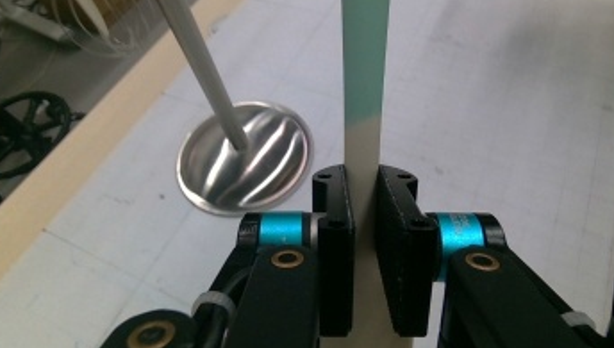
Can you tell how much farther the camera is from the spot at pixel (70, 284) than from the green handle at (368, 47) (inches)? 10.8
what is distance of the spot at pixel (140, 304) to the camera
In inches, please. 13.6
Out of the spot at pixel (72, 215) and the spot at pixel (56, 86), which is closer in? spot at pixel (72, 215)
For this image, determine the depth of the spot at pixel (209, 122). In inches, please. 17.3
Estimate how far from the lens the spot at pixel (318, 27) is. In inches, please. 20.3
